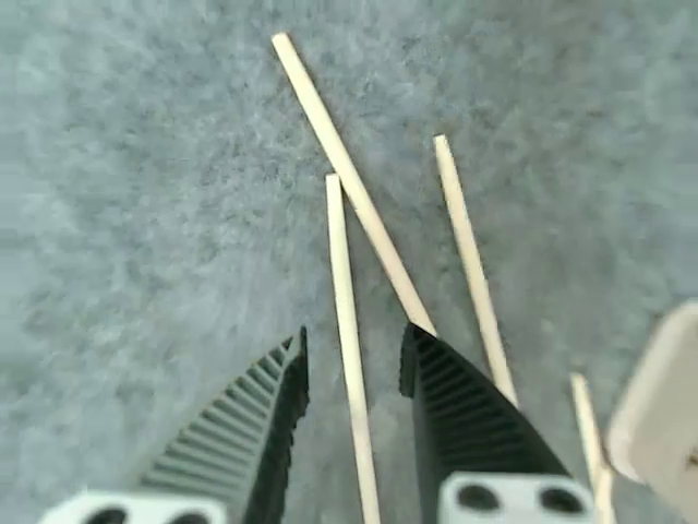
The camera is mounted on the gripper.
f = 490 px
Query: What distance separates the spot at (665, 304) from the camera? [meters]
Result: 0.180 meters
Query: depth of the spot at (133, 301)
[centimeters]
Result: 14.8 centimeters
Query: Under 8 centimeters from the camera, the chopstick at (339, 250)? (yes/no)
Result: No
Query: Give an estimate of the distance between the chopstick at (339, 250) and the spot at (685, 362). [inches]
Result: 4.9 inches
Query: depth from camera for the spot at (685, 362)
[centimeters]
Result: 16.8 centimeters
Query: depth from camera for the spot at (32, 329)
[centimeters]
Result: 14.4 centimeters
